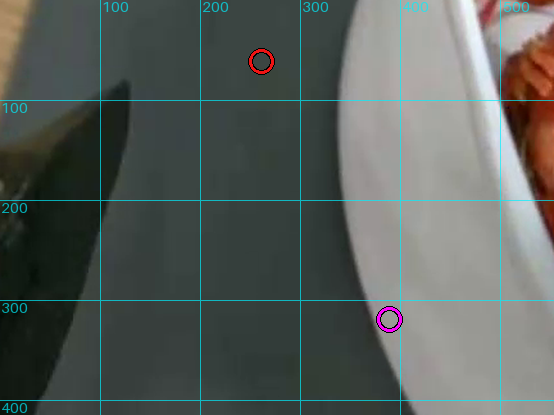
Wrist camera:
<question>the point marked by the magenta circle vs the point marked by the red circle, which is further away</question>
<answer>The point marked by the red circle.</answer>
